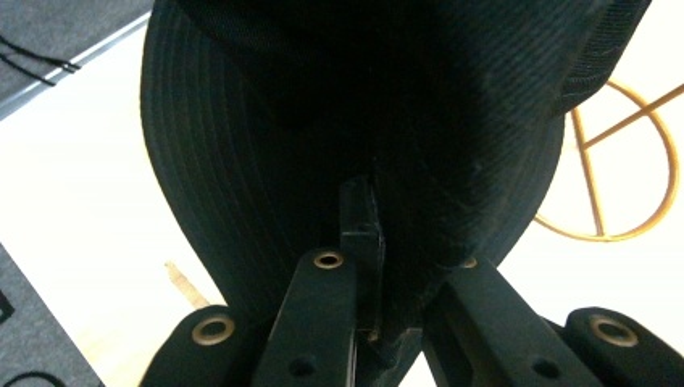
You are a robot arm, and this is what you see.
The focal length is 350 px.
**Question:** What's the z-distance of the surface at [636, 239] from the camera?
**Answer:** Around 27.8 cm.

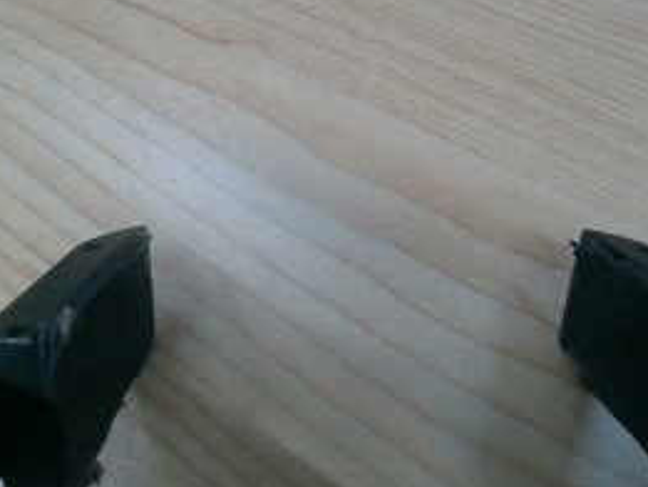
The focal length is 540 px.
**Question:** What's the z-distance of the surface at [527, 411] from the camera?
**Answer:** Around 10.6 cm.

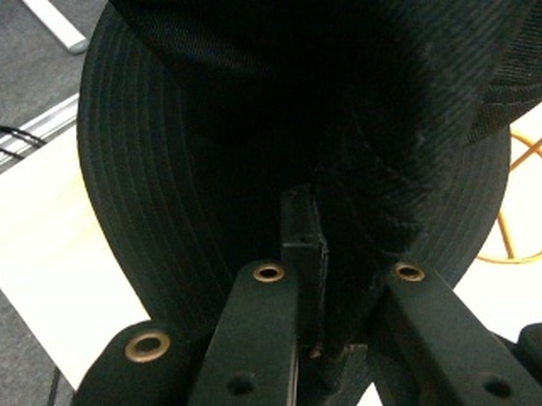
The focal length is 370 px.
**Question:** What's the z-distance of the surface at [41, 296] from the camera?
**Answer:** Around 32.7 cm.

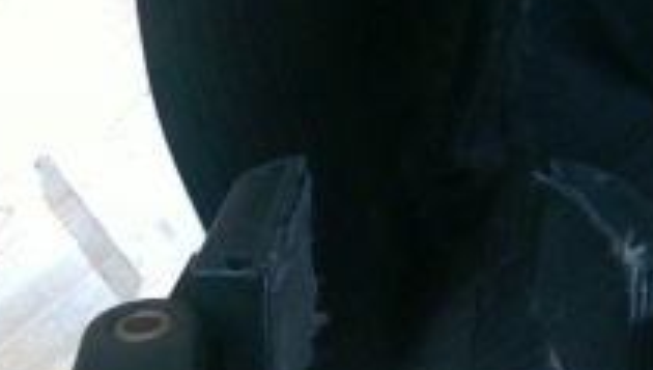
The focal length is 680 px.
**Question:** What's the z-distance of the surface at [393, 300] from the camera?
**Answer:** Around 17.8 cm.

